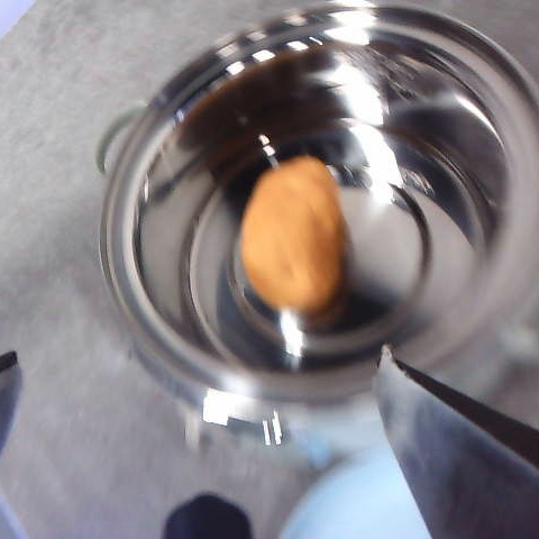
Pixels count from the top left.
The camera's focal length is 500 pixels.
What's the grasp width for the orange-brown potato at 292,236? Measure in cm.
Approximately 5.9 centimeters.
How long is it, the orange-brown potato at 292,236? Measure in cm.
It's 9.2 centimeters long.
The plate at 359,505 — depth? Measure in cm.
Approximately 30.5 centimeters.
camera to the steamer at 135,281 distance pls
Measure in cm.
Estimated at 29.3 centimeters.
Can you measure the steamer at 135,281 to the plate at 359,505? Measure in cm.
Close to 19.0 centimeters.
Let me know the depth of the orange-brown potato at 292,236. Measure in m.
Depth: 0.284 meters.
